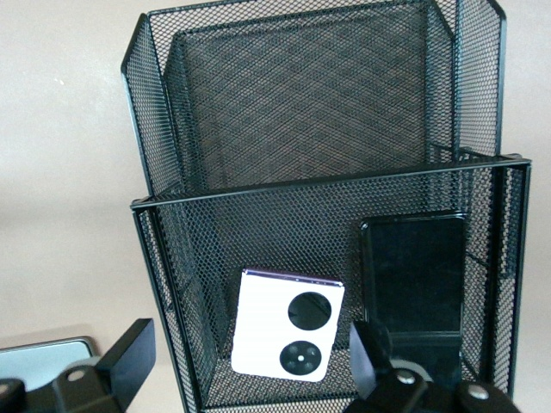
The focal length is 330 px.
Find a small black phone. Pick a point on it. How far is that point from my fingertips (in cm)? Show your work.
Where the fingertips would meet: at (255, 329), depth ≈ 16.4 cm
Small black phone: at (411, 253), depth ≈ 23.6 cm
Forward = object depth − fingertip depth = 23.6 − 16.4 = 7.2 cm
Right of the fingertips ≈ 10.6 cm
Down from the fingertips ≈ -2.7 cm
Total distance = √(forward² + right² + down²) = √(7.2² + 10.6² + (-2.7)²) = 13.1 cm
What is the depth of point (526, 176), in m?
0.198
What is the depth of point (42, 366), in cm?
42.4
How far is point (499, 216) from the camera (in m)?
0.226
